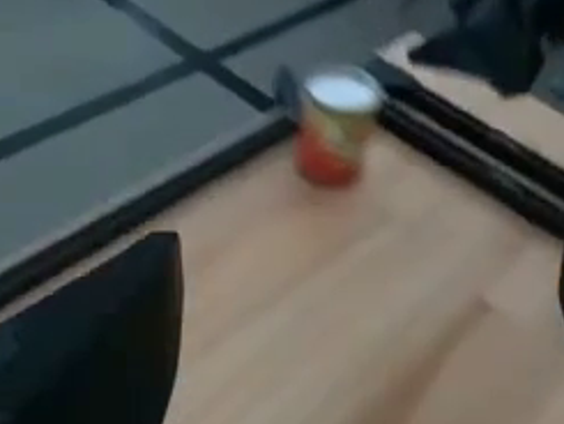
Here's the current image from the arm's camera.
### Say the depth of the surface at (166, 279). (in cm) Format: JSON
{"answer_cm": 9.6}

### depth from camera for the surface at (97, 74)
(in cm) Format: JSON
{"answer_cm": 239.1}

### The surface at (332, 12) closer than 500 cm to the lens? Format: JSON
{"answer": true}

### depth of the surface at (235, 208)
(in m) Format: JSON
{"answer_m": 0.693}

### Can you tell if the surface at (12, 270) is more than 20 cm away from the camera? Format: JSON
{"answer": true}

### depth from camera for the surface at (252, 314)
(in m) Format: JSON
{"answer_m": 0.610}

